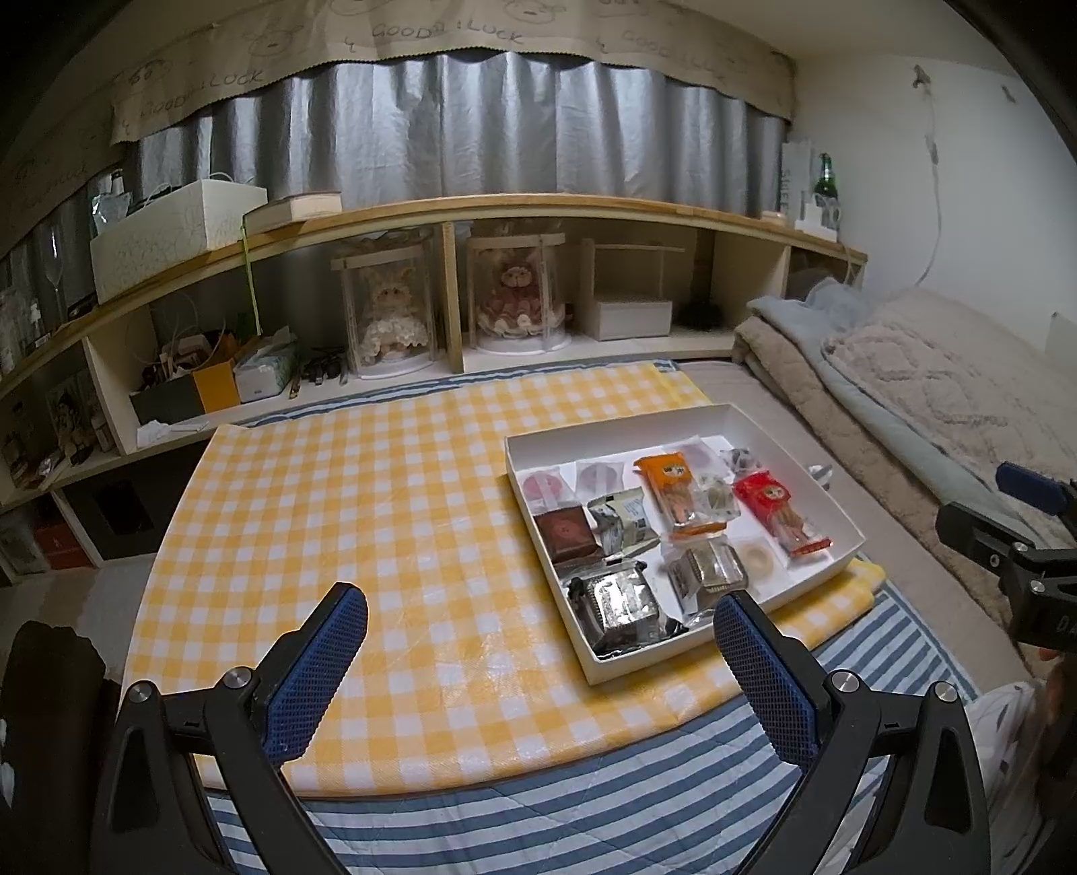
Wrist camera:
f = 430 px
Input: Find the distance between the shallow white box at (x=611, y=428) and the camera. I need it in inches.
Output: 19.3 inches
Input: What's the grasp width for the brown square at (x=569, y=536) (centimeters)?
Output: 4.8 centimeters
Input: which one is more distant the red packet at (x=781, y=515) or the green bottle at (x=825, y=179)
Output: The green bottle
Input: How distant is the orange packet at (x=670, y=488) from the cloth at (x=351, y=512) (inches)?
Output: 13.1 inches
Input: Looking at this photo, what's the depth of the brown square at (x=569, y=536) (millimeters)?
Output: 395 millimeters
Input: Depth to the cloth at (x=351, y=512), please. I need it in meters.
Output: 0.411 meters
